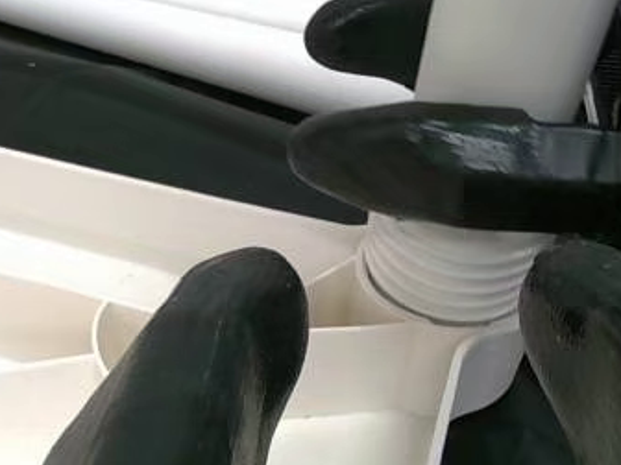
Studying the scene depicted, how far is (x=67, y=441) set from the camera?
0.216 feet

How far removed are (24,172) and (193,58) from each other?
0.162 m

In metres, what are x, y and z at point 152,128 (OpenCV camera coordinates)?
(-0.067, -0.045, 0.328)

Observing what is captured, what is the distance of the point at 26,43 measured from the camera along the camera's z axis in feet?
1.247

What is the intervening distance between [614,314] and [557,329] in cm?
1.6

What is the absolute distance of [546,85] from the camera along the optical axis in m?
0.138

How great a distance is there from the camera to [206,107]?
0.331 meters

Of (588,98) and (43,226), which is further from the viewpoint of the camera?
(43,226)

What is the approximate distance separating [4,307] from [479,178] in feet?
0.482

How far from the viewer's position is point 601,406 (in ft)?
0.244

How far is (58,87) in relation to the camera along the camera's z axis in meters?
0.346

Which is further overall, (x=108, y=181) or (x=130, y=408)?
(x=108, y=181)

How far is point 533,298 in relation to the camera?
10.1 cm

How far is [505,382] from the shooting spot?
199mm

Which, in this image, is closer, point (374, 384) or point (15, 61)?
point (374, 384)

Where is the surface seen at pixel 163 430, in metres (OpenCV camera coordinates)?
(-0.012, 0.016, 0.062)
